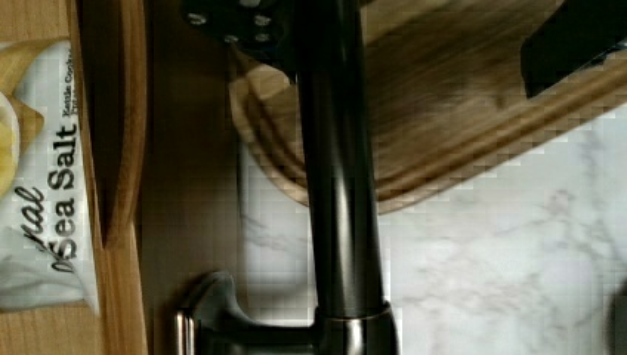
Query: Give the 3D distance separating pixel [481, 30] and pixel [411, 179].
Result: about 0.071 meters
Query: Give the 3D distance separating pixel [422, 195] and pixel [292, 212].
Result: about 0.063 meters
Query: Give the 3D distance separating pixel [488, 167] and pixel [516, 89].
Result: about 0.036 meters
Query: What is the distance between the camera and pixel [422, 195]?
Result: about 0.209 meters
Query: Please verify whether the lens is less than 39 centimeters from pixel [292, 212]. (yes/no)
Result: yes
